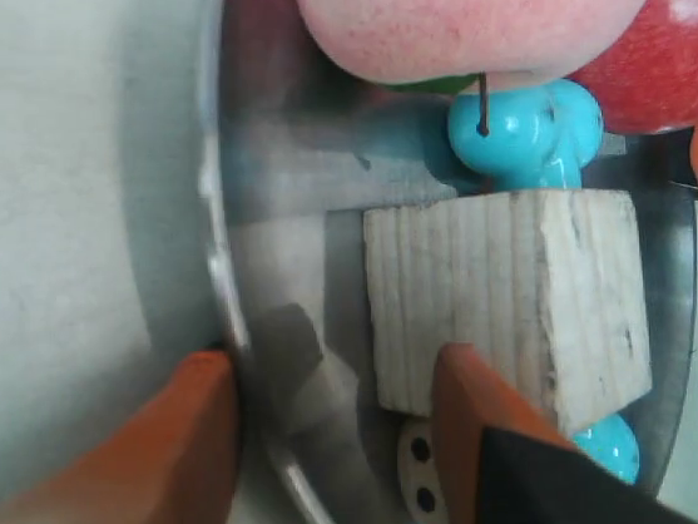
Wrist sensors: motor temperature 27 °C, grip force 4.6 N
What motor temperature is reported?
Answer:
27 °C
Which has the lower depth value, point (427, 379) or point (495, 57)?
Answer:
point (495, 57)
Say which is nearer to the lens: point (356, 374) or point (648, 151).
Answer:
point (356, 374)
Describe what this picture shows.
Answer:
Two blurry orange gripper fingers reach over the rim of a metal container holding a pale block, apple-like fruit and some shiny blue objects.
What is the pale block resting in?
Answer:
A shiny metal container
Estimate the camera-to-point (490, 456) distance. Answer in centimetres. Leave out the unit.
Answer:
8.5
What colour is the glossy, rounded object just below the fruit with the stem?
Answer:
It is bright blue.
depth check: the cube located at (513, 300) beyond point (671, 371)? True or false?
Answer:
False.
